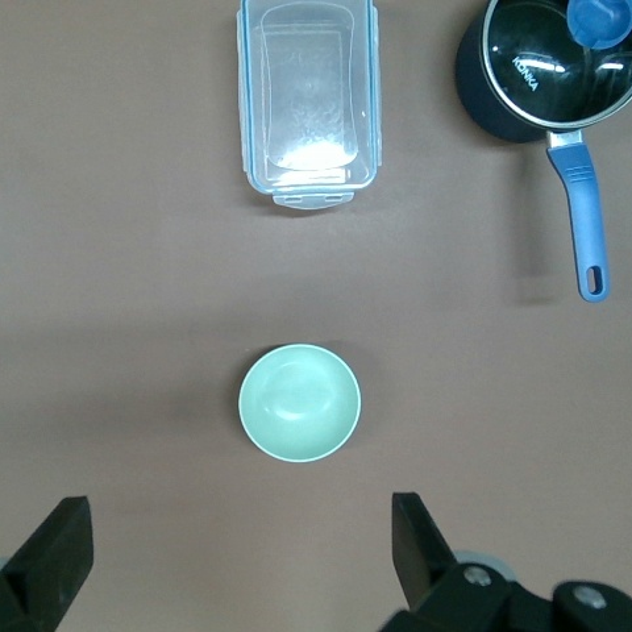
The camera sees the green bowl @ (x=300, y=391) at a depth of 61 centimeters.
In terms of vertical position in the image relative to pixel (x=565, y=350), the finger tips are further down.
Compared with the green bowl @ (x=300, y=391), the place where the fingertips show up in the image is lower.
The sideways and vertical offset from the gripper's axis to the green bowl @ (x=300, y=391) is 4 centimeters to the right and 8 centimeters down.
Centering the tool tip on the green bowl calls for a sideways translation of 4 centimeters to the right.
